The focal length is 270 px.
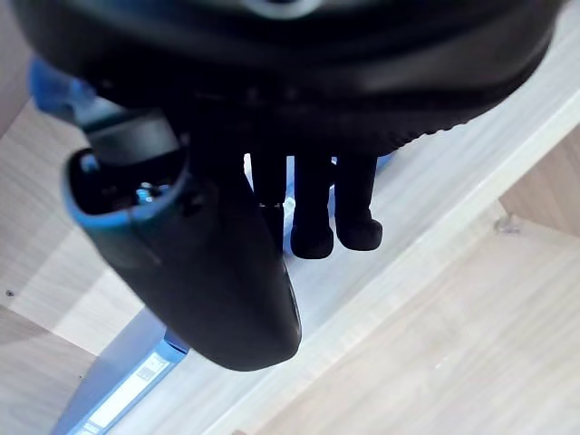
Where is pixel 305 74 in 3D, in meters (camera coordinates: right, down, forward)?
(0.002, -0.025, 0.047)

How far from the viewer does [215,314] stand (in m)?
0.063

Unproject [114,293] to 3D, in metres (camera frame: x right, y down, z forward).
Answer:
(-0.327, 0.131, 0.493)

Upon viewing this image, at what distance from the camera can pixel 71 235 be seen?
1.478 feet

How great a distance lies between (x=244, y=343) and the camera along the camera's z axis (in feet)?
0.237

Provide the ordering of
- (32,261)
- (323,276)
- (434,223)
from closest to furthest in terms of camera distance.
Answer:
1. (434,223)
2. (323,276)
3. (32,261)

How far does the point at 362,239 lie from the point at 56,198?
515mm

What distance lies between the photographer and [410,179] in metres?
0.214

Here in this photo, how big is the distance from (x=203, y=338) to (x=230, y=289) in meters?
0.019

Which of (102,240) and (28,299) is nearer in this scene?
(102,240)

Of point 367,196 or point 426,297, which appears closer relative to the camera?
point 367,196

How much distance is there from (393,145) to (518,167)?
137 millimetres

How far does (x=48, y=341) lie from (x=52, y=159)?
0.308 meters

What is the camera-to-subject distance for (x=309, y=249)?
0.124 metres

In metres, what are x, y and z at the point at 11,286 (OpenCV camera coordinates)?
(-0.485, 0.113, 0.455)

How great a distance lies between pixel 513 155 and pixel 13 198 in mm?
628

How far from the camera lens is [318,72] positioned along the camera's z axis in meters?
0.047

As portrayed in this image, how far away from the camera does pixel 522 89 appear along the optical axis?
186mm

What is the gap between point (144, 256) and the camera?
50mm

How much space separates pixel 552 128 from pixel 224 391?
0.902 feet

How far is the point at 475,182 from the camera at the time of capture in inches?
6.56

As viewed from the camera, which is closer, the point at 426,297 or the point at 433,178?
the point at 433,178

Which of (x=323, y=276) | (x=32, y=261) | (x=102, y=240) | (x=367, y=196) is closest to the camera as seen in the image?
(x=102, y=240)
